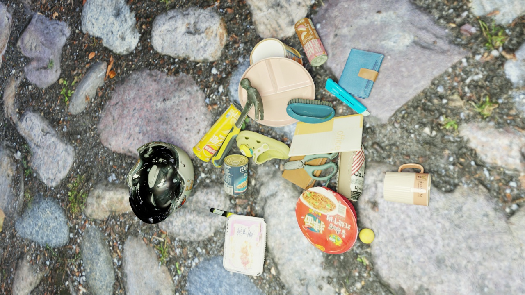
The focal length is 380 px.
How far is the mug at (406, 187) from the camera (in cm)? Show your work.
Opposite edges: (383, 184), (430, 184)
Actual size across the view: about 12.4 cm
Apparent size = 430 - 383 = 47 px
Distance = focal length * actual size / apparent size = 380 * 12.4 / 47 = 100.3 cm
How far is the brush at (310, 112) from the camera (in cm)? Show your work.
Opposite edges: (286, 108), (334, 113)
Actual size across the view: about 14.3 cm
Apparent size = sqrt((334 - 286)^2 + (113 - 108)^2) = 48 px
Distance = focal length * actual size / apparent size = 380 * 14.3 / 48 = 113.2 cm
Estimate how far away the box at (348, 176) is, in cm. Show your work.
Opposite edges: (361, 144), (356, 201)
Actual size across the view: about 16.0 cm
Apparent size = sqrt((361 - 356)^2 + (201 - 144)^2) = 57 px
Distance = focal length * actual size / apparent size = 380 * 16.0 / 57 = 106.7 cm
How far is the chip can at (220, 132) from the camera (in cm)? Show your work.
Opposite edges: (239, 105), (198, 157)
Actual size across the view: about 22.2 cm
Apparent size = sqrt((239 - 198)^2 + (157 - 105)^2) = 66 px
Distance = focal length * actual size / apparent size = 380 * 22.2 / 66 = 127.8 cm
